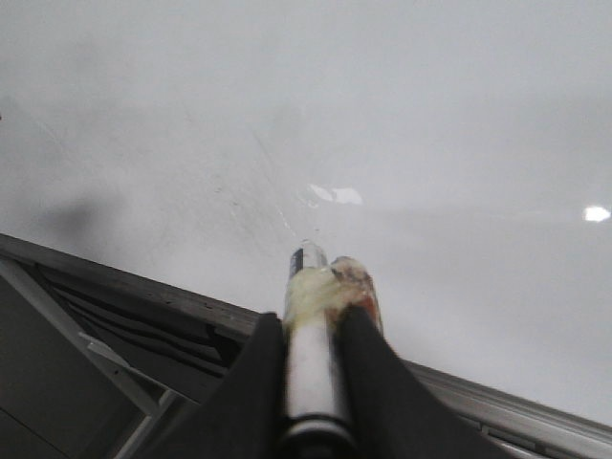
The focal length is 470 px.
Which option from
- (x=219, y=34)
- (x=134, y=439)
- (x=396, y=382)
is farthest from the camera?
(x=134, y=439)

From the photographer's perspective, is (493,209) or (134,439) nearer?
(493,209)

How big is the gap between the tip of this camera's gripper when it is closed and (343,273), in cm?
2.0

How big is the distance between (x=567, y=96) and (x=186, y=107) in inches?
10.58

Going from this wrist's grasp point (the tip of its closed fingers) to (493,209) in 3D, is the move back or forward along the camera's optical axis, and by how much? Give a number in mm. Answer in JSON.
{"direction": "forward", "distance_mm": 127}

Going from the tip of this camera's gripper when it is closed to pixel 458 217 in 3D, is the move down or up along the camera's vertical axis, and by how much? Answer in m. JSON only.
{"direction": "up", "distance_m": 0.033}

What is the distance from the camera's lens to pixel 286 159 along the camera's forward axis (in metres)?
0.321

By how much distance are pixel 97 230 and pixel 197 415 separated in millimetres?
435

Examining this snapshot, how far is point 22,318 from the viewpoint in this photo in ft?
3.371

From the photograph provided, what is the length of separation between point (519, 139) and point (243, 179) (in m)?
0.189

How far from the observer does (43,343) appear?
1077 millimetres

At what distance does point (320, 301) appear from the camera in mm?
110

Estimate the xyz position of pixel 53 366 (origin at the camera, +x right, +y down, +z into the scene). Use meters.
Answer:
(-0.602, 0.345, 1.108)

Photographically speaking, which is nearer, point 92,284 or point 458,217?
point 458,217

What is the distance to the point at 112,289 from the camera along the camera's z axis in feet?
1.475

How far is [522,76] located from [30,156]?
50.9cm

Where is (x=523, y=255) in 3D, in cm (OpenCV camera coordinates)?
(10.7, 1.8, 23.7)

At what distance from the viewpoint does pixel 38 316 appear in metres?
1.053

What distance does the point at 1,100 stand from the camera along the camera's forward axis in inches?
21.98

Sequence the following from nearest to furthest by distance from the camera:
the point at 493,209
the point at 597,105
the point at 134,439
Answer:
the point at 597,105, the point at 493,209, the point at 134,439

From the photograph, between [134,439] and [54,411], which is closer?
[54,411]

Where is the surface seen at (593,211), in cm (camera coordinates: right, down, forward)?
(13.1, -0.4, 21.8)

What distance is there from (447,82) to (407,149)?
0.041 meters

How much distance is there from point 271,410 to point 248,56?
0.984 ft

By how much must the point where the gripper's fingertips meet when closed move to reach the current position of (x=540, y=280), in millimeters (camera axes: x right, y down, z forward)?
(113, -2, 116)

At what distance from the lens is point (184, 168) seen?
38.2 cm

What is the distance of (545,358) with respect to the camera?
0.769 ft
